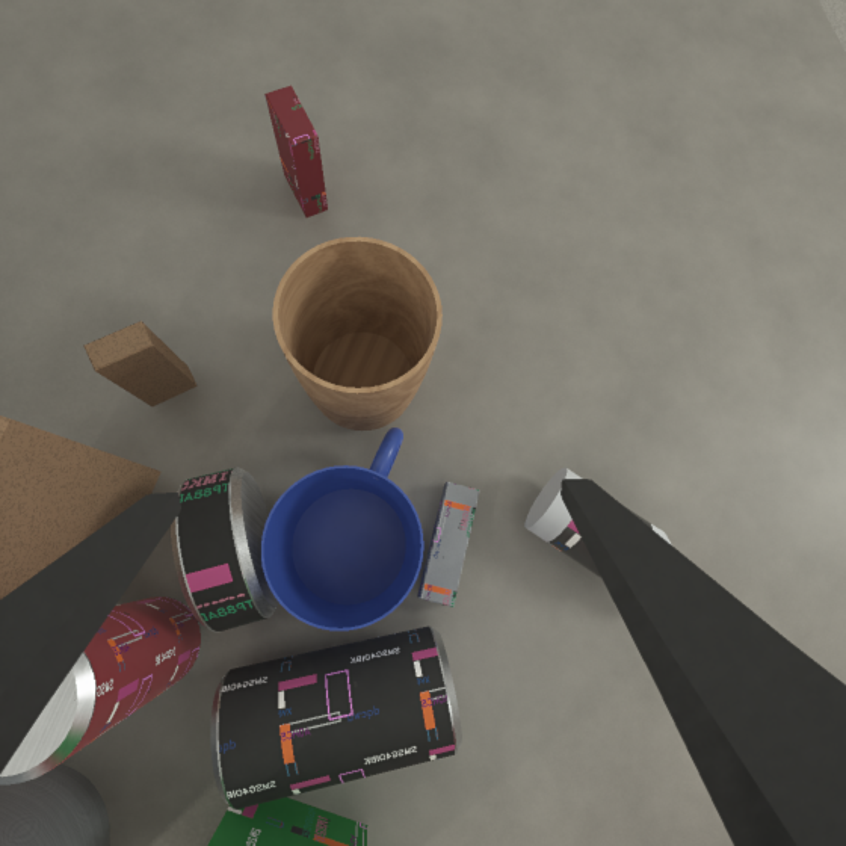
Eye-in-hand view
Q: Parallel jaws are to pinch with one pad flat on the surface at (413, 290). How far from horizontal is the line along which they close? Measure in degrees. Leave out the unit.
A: 1
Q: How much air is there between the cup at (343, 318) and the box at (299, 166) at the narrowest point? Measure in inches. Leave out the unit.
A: 4
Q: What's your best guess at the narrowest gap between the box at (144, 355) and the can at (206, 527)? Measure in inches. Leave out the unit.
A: 3
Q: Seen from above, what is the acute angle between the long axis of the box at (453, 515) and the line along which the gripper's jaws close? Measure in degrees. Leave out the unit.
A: 74
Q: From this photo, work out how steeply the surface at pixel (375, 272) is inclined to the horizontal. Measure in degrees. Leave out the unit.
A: 89
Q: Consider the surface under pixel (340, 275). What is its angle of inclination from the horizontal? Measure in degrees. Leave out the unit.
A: 89
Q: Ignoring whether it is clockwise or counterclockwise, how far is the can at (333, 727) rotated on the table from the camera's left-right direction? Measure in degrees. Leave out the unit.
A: 11
